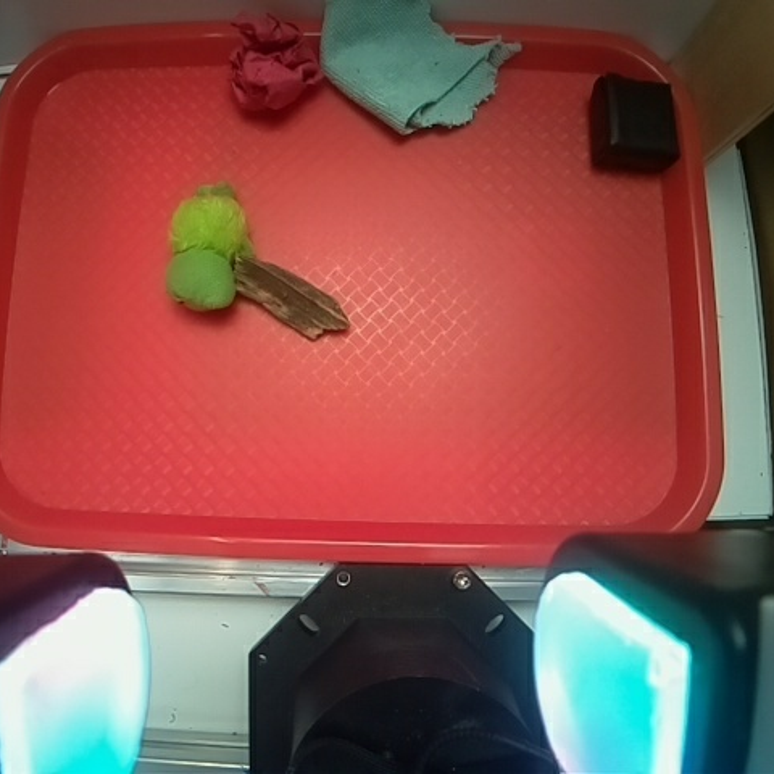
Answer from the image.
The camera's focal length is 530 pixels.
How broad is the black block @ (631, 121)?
47 millimetres
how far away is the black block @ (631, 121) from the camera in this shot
279 millimetres
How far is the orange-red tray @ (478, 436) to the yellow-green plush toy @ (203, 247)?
174 millimetres
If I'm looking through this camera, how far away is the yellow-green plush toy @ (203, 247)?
271 millimetres
